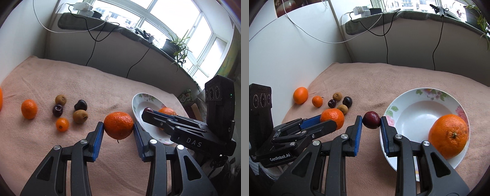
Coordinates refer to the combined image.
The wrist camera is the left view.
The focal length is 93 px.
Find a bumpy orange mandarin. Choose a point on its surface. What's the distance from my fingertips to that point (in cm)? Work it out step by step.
Where the fingertips would meet: at (118, 124), depth ≈ 13.1 cm
Bumpy orange mandarin: at (118, 127), depth ≈ 10.5 cm
Ahead = object depth - fingertip depth = 10.5 - 13.1 = -2.6 cm
Right of the fingertips ≈ 0.0 cm
Down from the fingertips ≈ -0.3 cm
Total distance = sqrt(ahead^2 + right^2 + down^2) = sqrt((-2.6)^2 + 0.0^2 + (-0.3)^2) = 2.6 cm
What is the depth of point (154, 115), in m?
0.139
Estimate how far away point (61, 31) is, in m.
0.284
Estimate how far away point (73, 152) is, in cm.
6.2
